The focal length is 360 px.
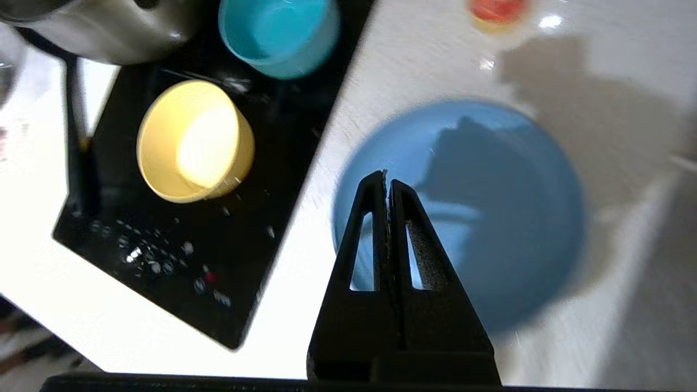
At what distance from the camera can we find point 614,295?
273mm

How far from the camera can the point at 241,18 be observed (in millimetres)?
365

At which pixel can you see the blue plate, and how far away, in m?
[490, 218], 0.298 m

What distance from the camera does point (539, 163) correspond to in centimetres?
29.1

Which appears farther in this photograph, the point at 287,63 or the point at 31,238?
the point at 31,238

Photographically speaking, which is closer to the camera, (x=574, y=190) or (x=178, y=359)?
(x=574, y=190)

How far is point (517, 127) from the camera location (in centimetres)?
29.7

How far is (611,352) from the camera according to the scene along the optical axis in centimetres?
26.9

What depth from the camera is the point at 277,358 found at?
0.34 m

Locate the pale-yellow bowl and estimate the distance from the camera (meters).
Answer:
(193, 141), 0.386 meters

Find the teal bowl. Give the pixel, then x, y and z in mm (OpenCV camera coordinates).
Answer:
(281, 32), at (-73, -179, 374)

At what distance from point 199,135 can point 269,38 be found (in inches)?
5.06

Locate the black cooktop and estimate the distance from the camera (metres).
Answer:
[180,256], 0.380 metres

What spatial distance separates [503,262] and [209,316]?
0.949 feet

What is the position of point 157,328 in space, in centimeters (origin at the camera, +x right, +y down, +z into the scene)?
(-20.9, 13.8, 38.1)

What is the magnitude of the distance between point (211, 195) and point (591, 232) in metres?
0.34

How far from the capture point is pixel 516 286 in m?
0.28

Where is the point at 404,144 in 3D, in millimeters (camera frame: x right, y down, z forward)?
(49, -51, 318)

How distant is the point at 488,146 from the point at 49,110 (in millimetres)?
539

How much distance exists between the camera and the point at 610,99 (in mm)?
292

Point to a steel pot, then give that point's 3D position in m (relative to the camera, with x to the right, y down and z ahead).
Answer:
(104, 25), at (-0.234, -0.167, 0.333)

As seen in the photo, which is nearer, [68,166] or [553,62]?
[553,62]
